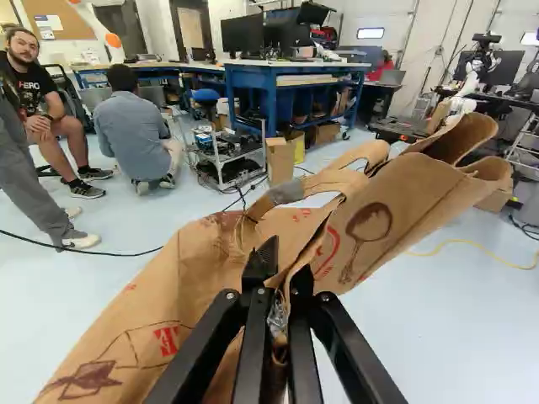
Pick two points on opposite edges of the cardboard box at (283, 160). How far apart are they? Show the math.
Real size ≈ 22.9 cm
Edge pixels: (267, 161), (293, 160)
Apparent size = √((293 - 267)² + (161 - 160)²) = 26 px
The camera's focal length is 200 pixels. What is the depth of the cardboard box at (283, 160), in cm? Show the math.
Depth = focal length · real size / apparent size = 200 · 22.9 / 26 = 176.2 cm
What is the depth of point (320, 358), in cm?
84.3
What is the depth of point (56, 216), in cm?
116.4
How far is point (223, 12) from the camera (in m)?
5.056
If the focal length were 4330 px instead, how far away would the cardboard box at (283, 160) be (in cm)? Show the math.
Depth = focal length · real size / apparent size = 4330 · 22.9 / 26 = 3813.7 cm
